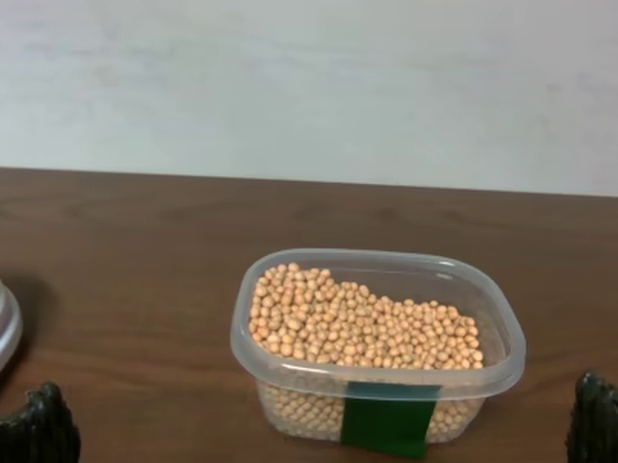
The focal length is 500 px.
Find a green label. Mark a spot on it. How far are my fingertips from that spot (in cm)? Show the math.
Where the fingertips would meet: pixel (311, 442), depth ≈ 9.5 cm
Green label: pixel (384, 425), depth ≈ 27.1 cm
Ahead = object depth − fingertip depth = 27.1 − 9.5 = 17.6 cm
Right of the fingertips ≈ 3.9 cm
Down from the fingertips ≈ 5.6 cm
Straight-line distance = √(ahead² + right² + down²) = √(17.6² + 3.9² + 5.6²) = 18.9 cm
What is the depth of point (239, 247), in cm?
47.8
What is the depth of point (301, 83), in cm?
56.9
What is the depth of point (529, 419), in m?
0.32
